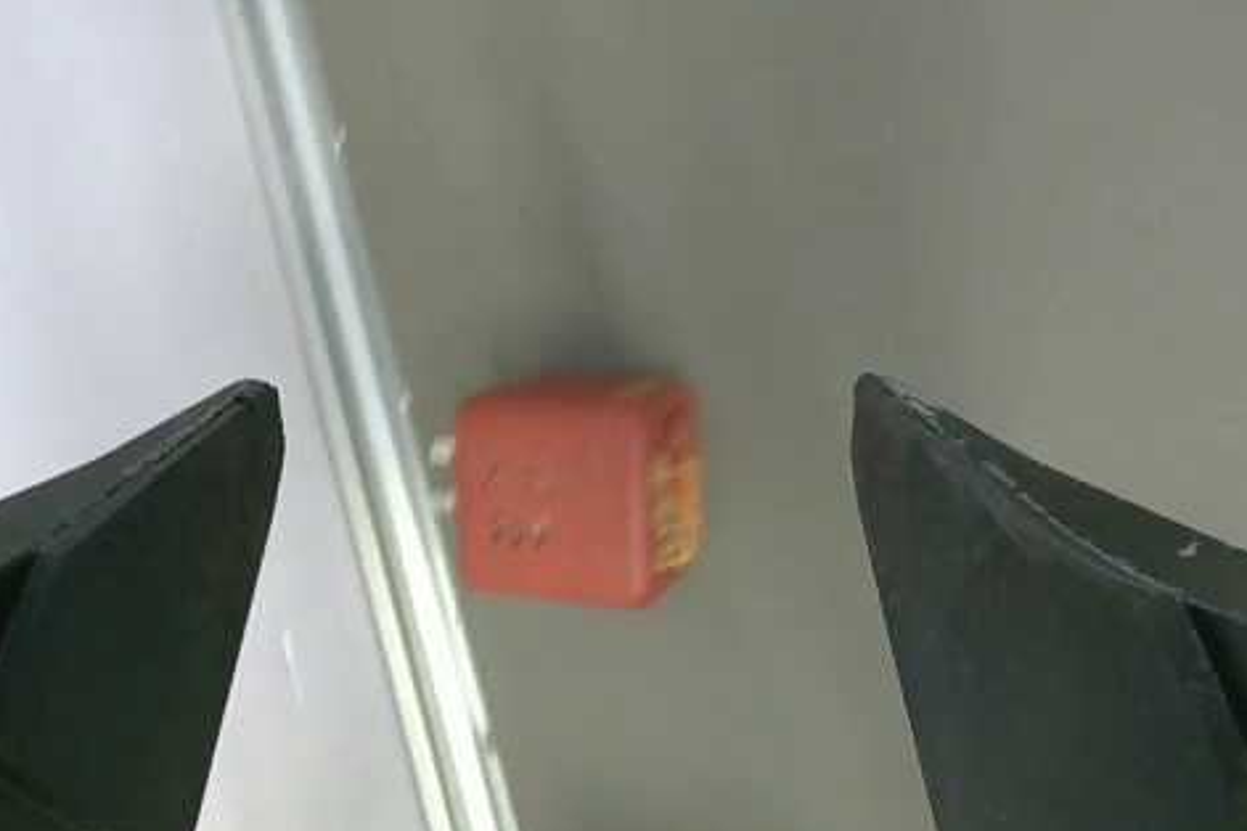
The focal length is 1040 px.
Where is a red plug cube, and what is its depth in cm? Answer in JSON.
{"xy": [578, 475], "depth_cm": 27.6}
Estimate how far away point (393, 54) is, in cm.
36.0
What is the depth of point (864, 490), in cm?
14.2
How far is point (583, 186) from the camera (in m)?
0.334
